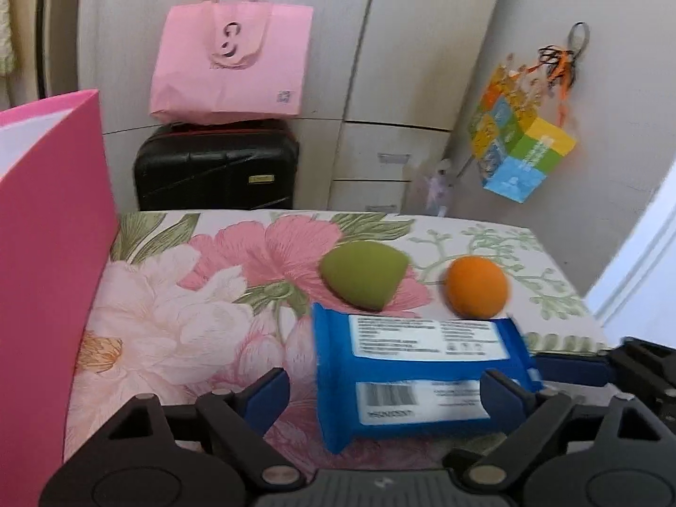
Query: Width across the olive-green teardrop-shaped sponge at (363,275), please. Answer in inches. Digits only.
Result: 1.8
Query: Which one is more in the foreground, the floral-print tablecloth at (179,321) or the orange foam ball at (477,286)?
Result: floral-print tablecloth
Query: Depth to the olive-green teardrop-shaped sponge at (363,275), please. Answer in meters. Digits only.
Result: 0.199
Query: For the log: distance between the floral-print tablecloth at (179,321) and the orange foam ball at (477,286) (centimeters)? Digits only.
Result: 18.0
